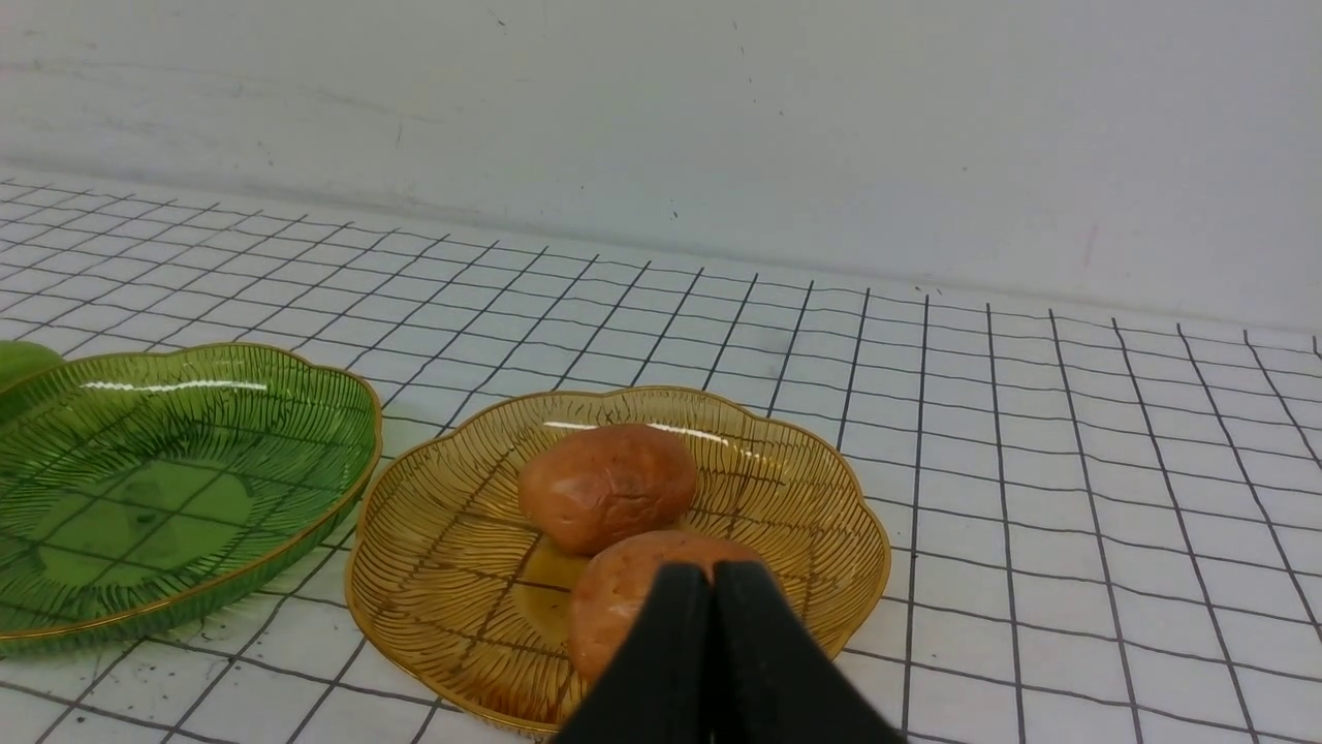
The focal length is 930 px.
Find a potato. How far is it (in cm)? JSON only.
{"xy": [607, 487], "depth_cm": 46.0}
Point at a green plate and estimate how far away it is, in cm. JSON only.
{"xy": [190, 456], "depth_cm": 55.9}
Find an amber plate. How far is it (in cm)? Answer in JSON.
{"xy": [457, 577], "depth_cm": 47.1}
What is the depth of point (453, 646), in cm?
43.1
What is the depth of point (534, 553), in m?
0.49
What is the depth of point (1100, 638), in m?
0.45
